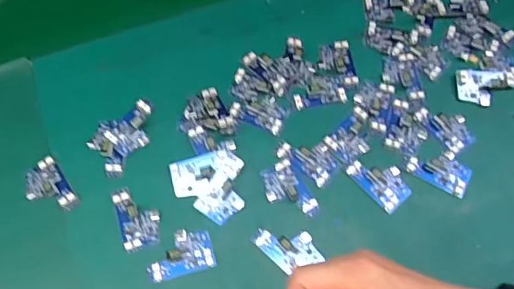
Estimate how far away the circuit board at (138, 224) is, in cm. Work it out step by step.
Edges: (124, 189), (139, 249)
Real size ≈ 5.7 cm
Size in pixels = √((139 - 124)² + (249 - 189)²) = 62 px
Focal length ≈ 470 px
Distance from the camera = focal length × real size / size in pixels = 470 × 5.7 / 62 = 43.2 cm
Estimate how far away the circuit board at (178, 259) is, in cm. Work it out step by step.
Edges: (147, 270), (214, 251)
Real size ≈ 6.0 cm
Size in pixels = √((214 - 147)² + (270 - 251)²) = 70 px
Distance from the camera = focal length × real size / size in pixels = 470 × 6.0 / 70 = 40.3 cm
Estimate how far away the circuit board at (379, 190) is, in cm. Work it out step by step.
Edges: (355, 161), (401, 205)
Real size ≈ 5.9 cm
Size in pixels = √((401 - 355)² + (205 - 161)²) = 64 px
Distance from the camera = focal length × real size / size in pixels = 470 × 5.9 / 64 = 43.3 cm
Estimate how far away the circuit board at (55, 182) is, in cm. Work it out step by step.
Edges: (39, 160), (69, 209)
Real size ≈ 5.5 cm
Size in pixels = √((69 - 39)² + (209 - 160)²) = 57 px
Distance from the camera = focal length × real size / size in pixels = 470 × 5.5 / 57 = 45.4 cm
